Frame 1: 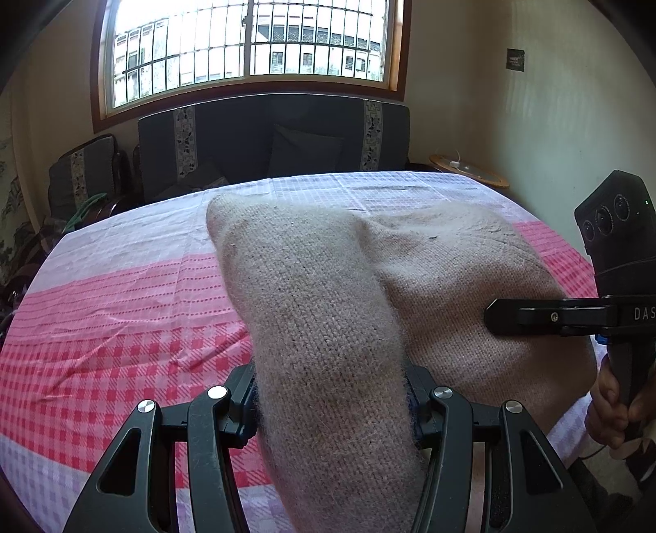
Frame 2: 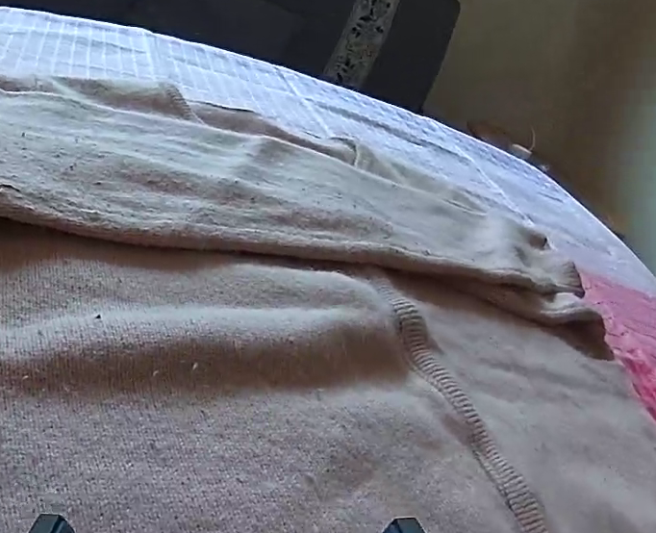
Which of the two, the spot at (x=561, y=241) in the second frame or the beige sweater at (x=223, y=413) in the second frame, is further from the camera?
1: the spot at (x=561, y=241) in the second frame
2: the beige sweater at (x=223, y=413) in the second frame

1

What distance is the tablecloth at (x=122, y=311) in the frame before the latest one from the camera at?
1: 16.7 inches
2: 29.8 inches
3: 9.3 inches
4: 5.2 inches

3

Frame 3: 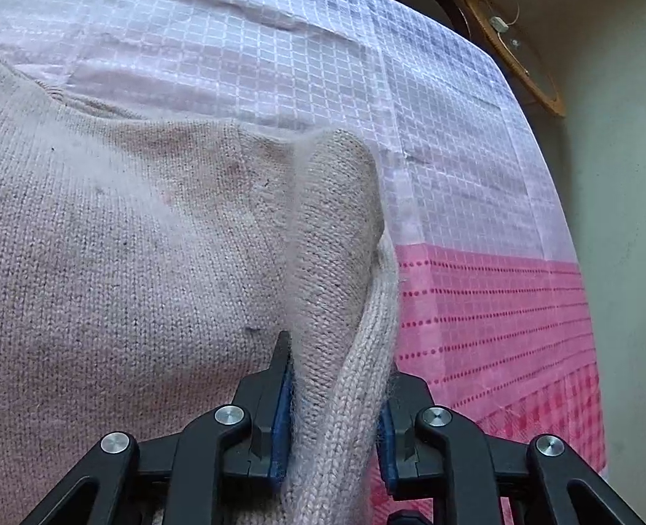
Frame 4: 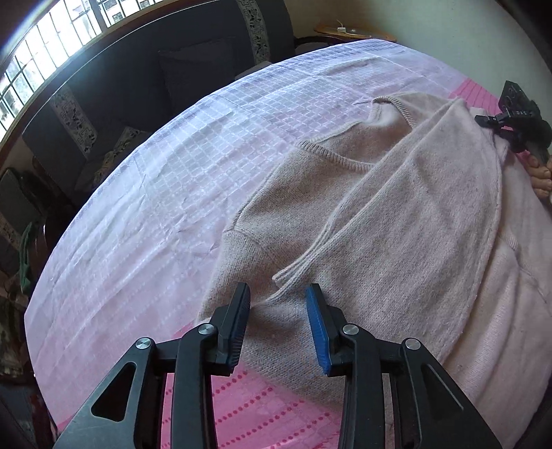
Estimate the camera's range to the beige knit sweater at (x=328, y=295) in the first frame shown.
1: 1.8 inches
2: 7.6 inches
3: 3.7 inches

3

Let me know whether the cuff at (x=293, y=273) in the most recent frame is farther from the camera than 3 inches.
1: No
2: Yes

2

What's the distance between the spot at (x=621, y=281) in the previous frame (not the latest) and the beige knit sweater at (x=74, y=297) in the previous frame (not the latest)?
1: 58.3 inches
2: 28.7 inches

1

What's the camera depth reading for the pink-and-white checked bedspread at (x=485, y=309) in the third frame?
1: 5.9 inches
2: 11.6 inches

2

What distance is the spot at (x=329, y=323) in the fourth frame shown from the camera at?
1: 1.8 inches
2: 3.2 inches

2

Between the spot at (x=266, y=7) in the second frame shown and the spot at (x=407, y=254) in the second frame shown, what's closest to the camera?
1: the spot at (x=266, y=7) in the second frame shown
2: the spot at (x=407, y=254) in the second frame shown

2

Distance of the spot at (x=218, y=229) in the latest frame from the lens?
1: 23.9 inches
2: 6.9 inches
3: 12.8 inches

2

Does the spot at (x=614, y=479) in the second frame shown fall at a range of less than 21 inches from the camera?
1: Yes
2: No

1

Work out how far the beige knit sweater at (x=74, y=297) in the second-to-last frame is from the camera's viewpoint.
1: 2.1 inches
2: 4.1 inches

2

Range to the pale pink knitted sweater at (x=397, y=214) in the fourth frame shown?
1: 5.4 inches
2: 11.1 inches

1

